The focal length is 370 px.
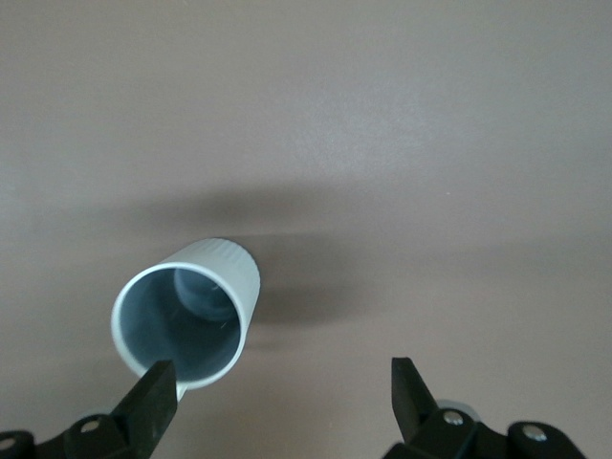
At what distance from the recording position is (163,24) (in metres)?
0.288

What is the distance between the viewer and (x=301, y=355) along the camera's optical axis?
0.334m

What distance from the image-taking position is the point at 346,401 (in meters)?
0.341

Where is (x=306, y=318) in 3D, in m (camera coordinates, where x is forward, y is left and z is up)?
(0.328, 0.002, -0.078)

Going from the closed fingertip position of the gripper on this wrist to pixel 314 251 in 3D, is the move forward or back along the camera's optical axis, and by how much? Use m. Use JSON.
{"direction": "forward", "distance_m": 0.154}

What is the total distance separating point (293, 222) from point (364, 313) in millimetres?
102

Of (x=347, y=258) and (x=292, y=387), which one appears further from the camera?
(x=292, y=387)

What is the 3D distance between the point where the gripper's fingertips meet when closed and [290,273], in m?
0.160

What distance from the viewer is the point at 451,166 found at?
0.305 m

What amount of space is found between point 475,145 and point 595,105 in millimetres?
100

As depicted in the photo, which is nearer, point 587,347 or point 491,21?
point 491,21

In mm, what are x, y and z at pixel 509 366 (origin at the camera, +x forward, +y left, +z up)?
(334, -183, -124)

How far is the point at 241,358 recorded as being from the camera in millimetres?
336

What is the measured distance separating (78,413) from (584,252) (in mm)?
481

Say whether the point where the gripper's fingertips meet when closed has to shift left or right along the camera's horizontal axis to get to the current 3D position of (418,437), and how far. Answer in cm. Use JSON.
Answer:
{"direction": "right", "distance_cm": 3.9}

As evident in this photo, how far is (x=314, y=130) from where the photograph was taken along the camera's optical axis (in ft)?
0.987

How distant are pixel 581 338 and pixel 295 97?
1.078ft

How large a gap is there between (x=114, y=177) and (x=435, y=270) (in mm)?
284

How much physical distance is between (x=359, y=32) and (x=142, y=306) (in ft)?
0.866

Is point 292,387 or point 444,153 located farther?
point 292,387

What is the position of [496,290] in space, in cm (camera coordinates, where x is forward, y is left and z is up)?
(32.2, -16.5, -5.2)

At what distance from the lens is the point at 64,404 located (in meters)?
0.344

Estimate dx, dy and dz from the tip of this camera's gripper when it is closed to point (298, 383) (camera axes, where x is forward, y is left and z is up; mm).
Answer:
(175, -2, -81)

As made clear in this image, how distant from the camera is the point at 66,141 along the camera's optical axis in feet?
0.995

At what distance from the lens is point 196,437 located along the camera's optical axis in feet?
1.144
